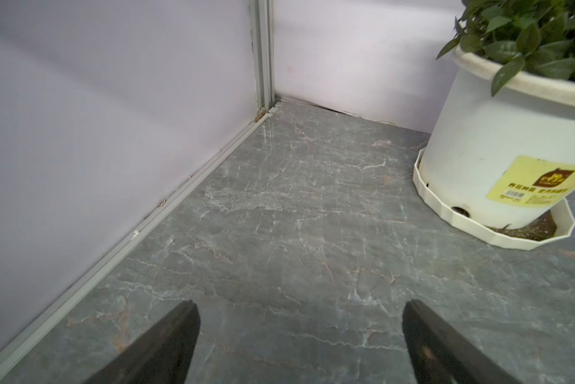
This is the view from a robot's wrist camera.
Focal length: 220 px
tool-frame move to the yellow label - Right: 212mm; up: 7mm; forward: 111mm
